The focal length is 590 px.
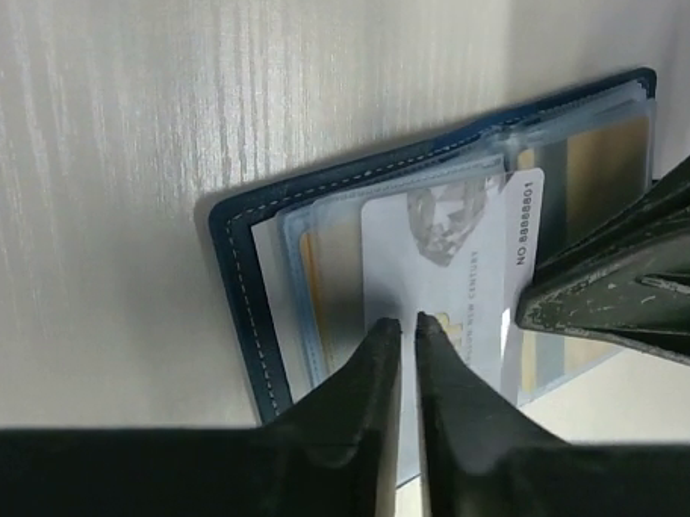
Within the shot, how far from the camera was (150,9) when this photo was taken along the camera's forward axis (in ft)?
0.37

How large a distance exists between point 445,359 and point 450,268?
5.2 centimetres

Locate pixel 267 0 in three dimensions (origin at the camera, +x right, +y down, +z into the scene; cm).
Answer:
(-1.6, -5.3, 12.2)

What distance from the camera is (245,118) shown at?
12.7 centimetres

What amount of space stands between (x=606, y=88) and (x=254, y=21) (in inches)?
4.51

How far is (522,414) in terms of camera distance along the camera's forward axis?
0.08m

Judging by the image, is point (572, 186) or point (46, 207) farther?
point (572, 186)

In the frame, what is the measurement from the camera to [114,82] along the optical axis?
11.2cm

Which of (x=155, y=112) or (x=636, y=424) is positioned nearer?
(x=155, y=112)

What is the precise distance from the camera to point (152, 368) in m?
0.13

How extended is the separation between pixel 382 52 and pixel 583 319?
95 mm

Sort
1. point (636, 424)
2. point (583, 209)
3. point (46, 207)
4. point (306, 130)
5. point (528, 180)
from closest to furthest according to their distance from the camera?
point (46, 207)
point (306, 130)
point (528, 180)
point (583, 209)
point (636, 424)

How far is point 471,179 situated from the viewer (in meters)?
0.15

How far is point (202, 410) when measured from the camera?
0.14 m

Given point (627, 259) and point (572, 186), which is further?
point (572, 186)

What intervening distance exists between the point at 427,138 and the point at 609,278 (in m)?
0.06

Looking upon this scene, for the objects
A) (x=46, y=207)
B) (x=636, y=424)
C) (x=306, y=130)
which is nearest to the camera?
(x=46, y=207)

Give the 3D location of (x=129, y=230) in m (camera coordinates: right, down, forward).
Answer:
(-0.042, -0.006, 0.121)

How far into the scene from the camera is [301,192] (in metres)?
0.14

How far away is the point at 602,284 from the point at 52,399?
0.14 meters

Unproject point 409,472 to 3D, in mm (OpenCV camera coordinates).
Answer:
(20, 66, 181)

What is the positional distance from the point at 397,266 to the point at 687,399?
0.749ft

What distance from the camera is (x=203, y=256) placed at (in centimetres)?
13.1
